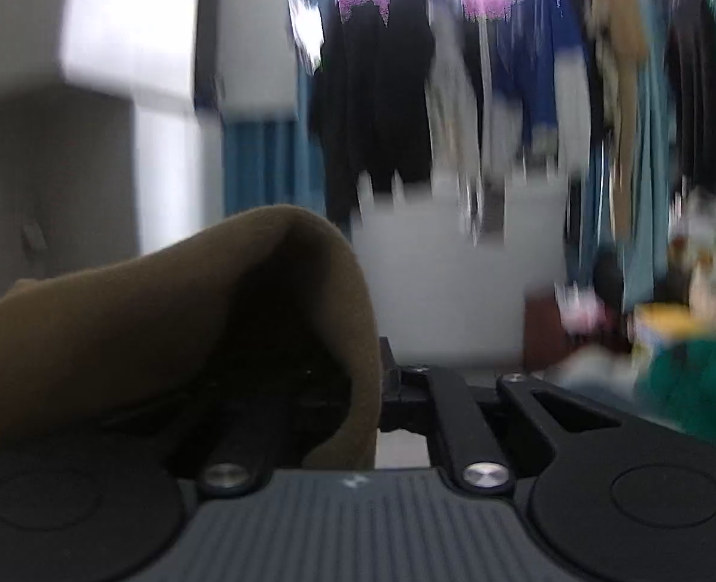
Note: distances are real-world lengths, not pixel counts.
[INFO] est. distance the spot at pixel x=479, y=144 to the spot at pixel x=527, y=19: 522 mm.
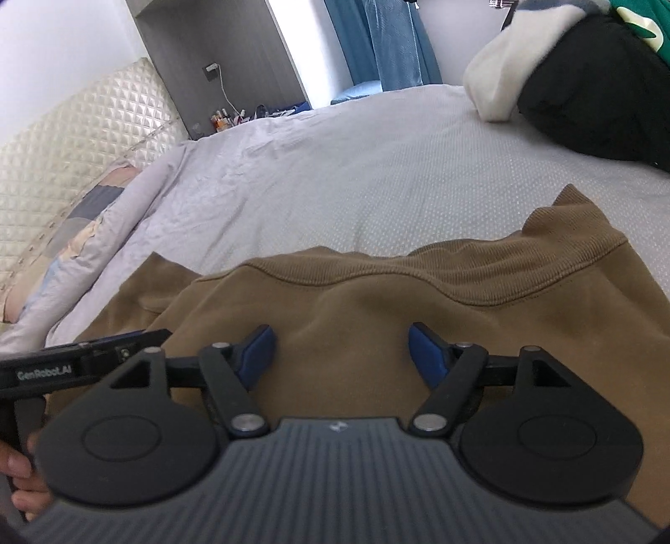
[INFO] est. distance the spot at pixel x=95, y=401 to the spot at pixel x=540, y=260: 180 mm.
